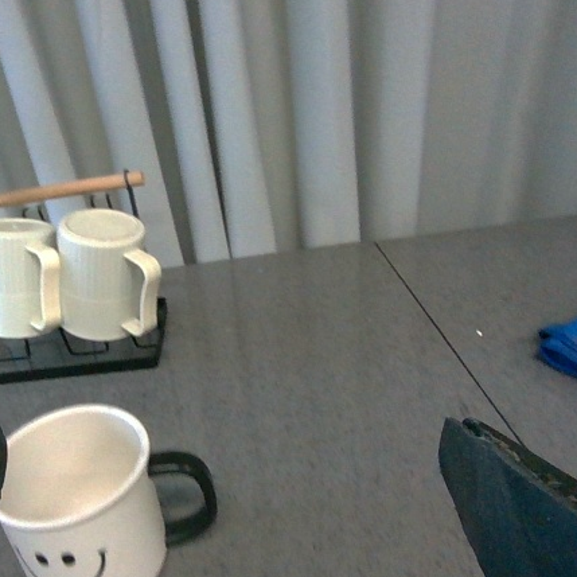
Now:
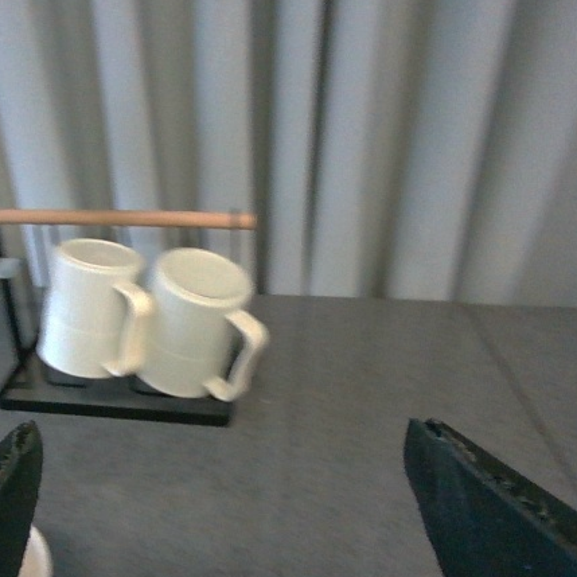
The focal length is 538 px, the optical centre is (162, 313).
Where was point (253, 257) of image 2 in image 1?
[177, 232]
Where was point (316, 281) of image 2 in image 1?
[237, 243]
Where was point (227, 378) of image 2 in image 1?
[140, 315]
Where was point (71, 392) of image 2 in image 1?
[14, 363]
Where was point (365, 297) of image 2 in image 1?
[285, 252]
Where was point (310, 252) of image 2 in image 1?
[226, 217]
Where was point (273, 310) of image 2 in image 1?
[201, 274]
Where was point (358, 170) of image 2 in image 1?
[250, 133]
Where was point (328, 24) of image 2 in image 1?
[197, 10]
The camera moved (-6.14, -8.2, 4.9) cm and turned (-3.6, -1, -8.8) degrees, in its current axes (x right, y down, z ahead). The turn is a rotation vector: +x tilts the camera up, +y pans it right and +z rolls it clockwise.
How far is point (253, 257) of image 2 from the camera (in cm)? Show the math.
Match in image 1: (177, 232)
Lens distortion: small
Corrected for the turn = (177, 232) rotated by (3.6, 1, 8.8) degrees = (202, 201)
Disparity in y = 201 - 257 = -56 px
Pixels from centre = 201 - 313 = -112 px
Depth = (focal length × move down - pixels from centre × move ahead) / disparity = (538 × (-8.2) - (-112) × 4.9) / (-56) = (-4411.6 - (-548.8)) / (-56) = -3862.8 / (-56) = 69.0 cm
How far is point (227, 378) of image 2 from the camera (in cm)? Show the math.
Match in image 1: (140, 315)
Lens distortion: small
Corrected for the turn = (140, 315) rotated by (3.6, 1, 8.8) degrees = (152, 279)
Disparity in y = 279 - 378 = -99 px
Pixels from centre = 279 - 313 = -34 px
Depth = (focal length × move down - pixels from centre × move ahead) / disparity = (538 × (-8.2) - (-34) × 4.9) / (-99) = (-4411.6 - (-166.6)) / (-99) = -4245 / (-99) = 42.9 cm
